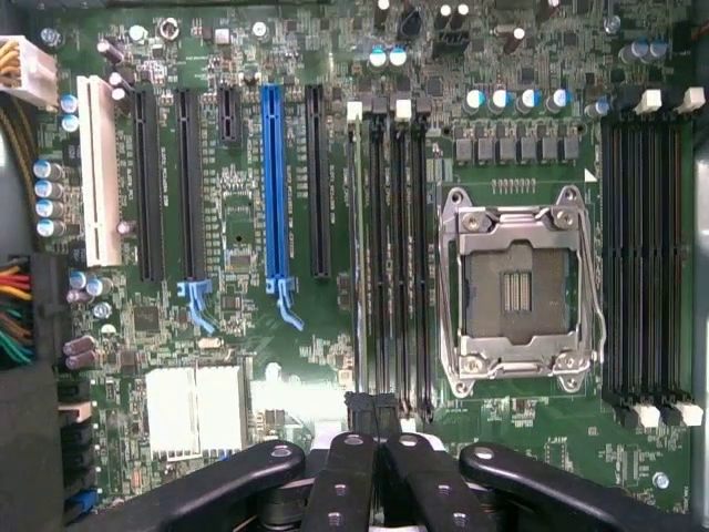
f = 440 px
camera to the ram @ x=358, y=266 distance pls
Measure in mm. -> 213 mm, roughly.
Is a socket visible? Reply YES or NO. -> YES.
